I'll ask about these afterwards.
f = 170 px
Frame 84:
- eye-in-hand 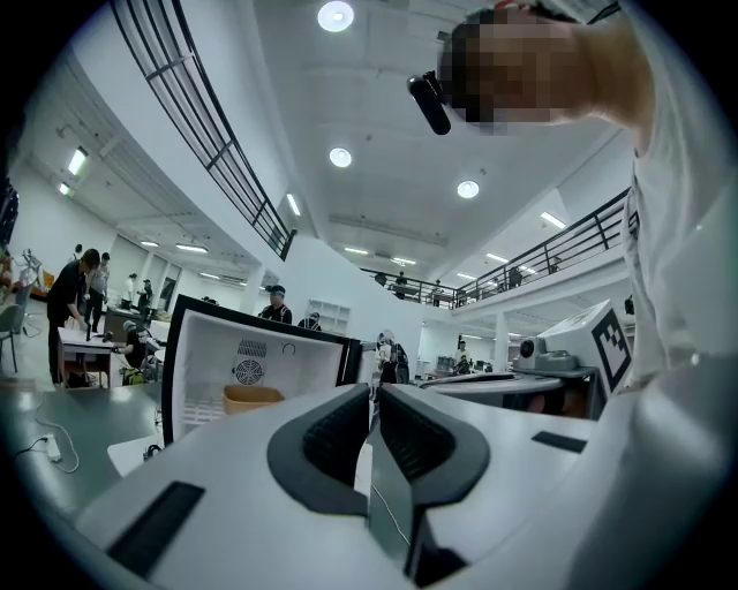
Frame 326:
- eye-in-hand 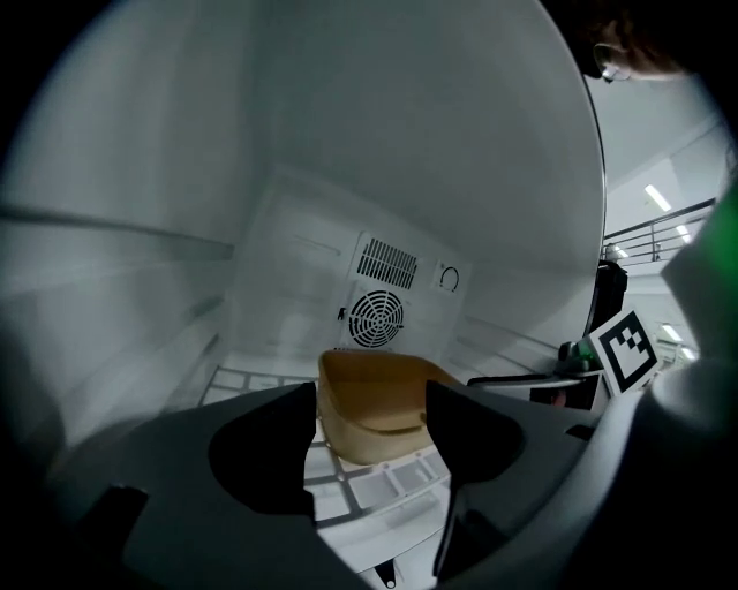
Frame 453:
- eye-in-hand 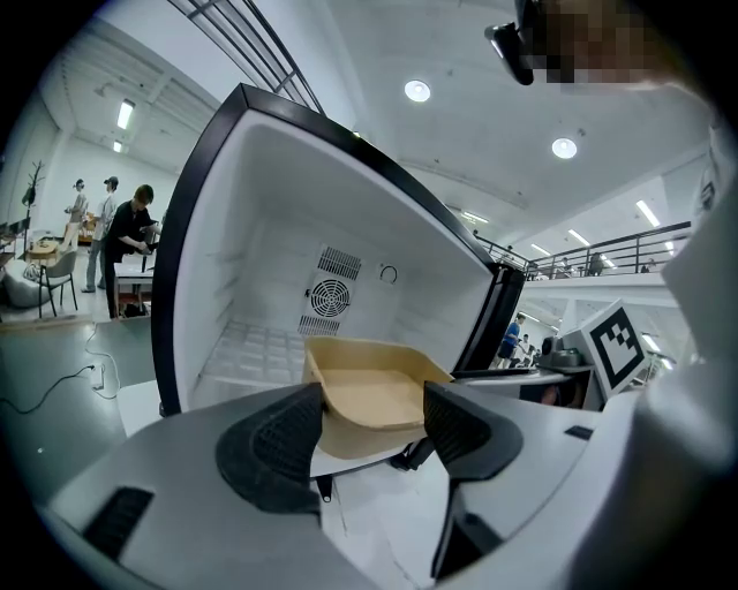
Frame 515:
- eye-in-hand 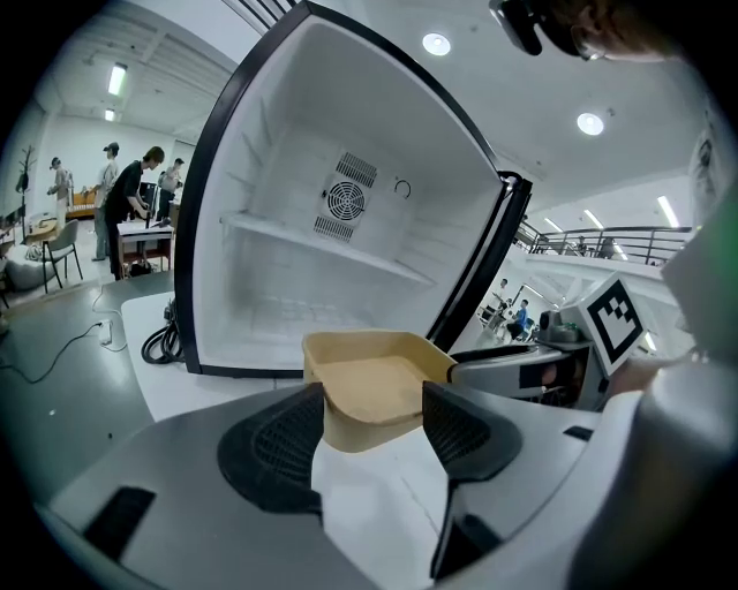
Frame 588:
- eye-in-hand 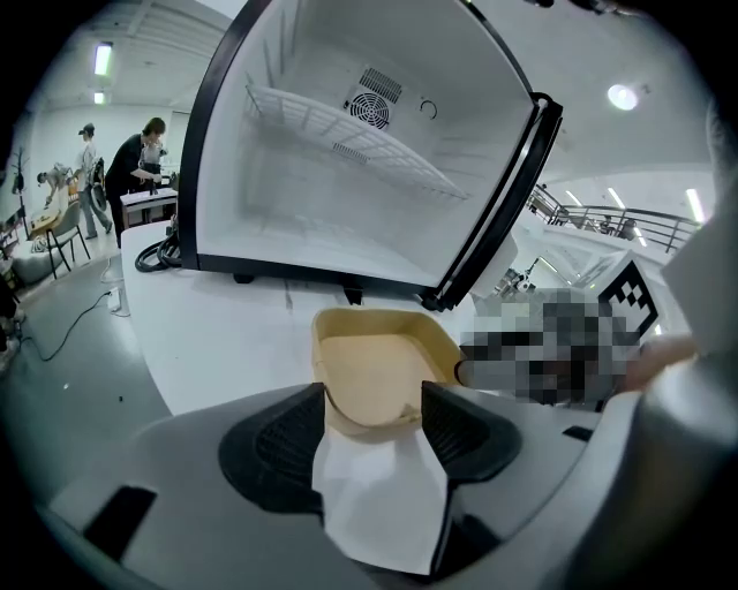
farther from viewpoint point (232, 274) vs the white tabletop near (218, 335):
point (232, 274)
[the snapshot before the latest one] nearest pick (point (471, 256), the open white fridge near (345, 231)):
point (471, 256)
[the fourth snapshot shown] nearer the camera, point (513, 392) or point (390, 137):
point (513, 392)
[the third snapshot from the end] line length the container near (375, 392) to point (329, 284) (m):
0.24
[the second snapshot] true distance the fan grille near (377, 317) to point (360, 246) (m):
0.09
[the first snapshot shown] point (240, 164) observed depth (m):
2.10
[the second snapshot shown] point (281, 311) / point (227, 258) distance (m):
0.08
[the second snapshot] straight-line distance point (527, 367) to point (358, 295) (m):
0.26
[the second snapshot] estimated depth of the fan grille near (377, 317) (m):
0.22
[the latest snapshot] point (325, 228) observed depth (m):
0.32
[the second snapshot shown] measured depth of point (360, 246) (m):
0.21
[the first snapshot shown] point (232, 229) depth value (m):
2.36
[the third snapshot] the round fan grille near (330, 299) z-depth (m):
0.35
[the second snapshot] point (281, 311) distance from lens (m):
0.18
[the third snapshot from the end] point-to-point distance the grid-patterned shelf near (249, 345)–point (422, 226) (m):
0.29
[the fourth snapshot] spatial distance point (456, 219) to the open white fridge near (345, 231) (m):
0.24
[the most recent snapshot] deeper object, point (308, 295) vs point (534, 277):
point (534, 277)
